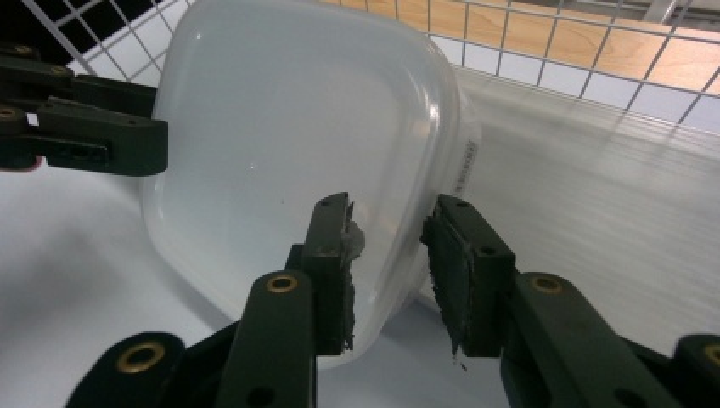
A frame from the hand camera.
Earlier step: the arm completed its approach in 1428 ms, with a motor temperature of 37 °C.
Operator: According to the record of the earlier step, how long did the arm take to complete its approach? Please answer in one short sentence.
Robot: The arm completed its approach in 1428 ms.
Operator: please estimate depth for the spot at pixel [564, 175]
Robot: about 19 cm
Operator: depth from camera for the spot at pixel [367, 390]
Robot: about 17 cm
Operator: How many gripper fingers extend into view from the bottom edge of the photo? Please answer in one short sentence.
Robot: Two gripper fingers extend into view from the bottom edge.
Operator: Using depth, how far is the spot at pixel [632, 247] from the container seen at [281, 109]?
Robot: about 16 cm
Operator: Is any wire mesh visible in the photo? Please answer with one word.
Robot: Yes
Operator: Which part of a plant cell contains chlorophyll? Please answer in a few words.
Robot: The chloroplasts
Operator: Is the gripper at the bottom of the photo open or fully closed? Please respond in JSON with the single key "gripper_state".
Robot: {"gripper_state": "open"}
